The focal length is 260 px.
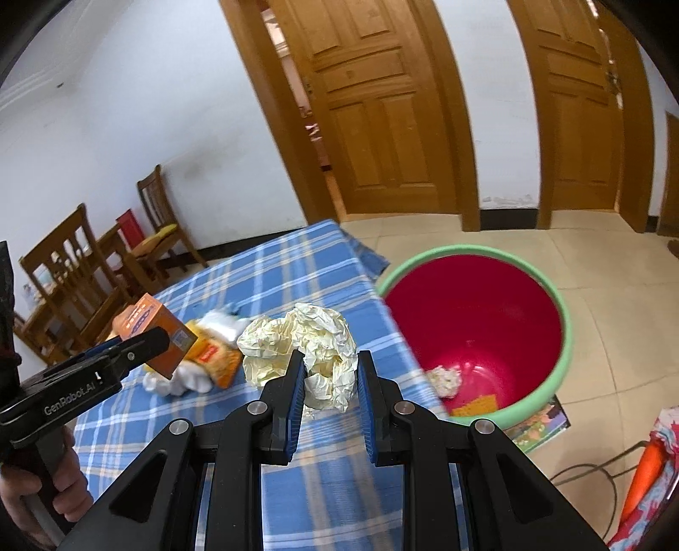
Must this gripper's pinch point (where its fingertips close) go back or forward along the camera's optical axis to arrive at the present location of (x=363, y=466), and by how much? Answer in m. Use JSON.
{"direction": "forward", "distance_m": 0.026}

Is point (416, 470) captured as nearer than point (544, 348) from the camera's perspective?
Yes

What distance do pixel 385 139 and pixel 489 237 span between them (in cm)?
80.5

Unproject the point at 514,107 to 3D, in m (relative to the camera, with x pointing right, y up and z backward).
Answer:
(0.814, 0.822, -0.745)

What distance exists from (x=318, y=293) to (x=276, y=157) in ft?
4.106

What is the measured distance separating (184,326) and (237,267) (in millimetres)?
296

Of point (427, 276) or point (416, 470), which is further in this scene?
point (427, 276)

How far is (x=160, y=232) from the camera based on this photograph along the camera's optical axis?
160.6cm

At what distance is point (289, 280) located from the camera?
36.9 cm

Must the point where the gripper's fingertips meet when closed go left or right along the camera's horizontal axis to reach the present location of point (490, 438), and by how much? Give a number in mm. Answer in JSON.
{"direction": "right", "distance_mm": 44}

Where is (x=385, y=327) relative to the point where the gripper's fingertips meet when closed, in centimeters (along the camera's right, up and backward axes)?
(5.0, 0.0, -12.3)

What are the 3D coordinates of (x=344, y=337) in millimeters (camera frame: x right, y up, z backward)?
(5, -22, -119)

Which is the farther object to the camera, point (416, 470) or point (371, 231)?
point (371, 231)

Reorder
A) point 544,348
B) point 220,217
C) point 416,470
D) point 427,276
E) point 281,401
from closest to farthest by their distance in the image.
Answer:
point 416,470, point 281,401, point 544,348, point 427,276, point 220,217

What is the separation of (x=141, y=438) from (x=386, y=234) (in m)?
1.465

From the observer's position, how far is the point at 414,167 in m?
1.363

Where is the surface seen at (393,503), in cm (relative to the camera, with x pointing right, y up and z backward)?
(3.9, -14.1, -12.8)

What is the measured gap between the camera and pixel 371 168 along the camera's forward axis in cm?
150.4

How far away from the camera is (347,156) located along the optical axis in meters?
1.521

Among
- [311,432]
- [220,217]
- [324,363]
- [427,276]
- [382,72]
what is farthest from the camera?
[220,217]

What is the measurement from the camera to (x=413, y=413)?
0.240ft

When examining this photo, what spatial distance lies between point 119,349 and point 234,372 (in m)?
0.149

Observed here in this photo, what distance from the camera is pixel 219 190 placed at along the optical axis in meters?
1.534

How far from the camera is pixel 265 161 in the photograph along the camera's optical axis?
4.342 feet

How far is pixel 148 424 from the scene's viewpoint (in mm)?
227

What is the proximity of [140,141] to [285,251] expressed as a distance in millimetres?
1930

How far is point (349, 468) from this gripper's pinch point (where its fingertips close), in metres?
0.096
